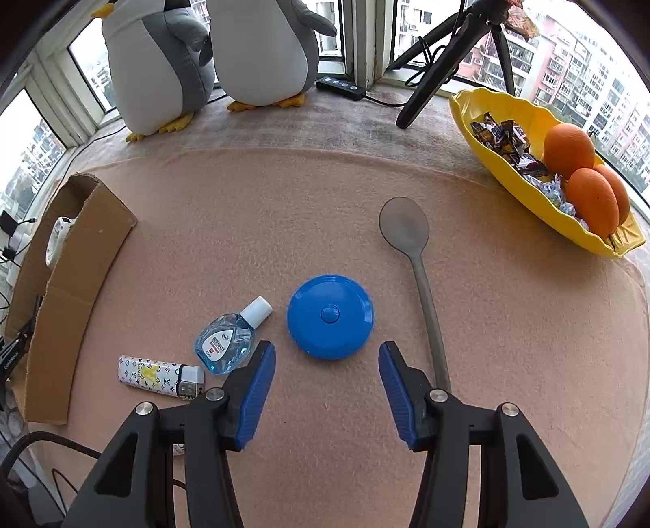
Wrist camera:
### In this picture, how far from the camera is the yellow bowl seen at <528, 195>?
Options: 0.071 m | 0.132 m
0.132 m

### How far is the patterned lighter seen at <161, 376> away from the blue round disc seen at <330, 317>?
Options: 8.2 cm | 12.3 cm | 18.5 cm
12.3 cm

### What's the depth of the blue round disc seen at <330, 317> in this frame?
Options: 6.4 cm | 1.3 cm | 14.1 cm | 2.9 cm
14.1 cm

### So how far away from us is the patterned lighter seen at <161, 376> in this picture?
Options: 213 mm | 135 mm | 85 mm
135 mm

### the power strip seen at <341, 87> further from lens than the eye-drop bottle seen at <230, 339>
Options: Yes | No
Yes

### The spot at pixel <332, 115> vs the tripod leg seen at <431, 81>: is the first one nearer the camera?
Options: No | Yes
No

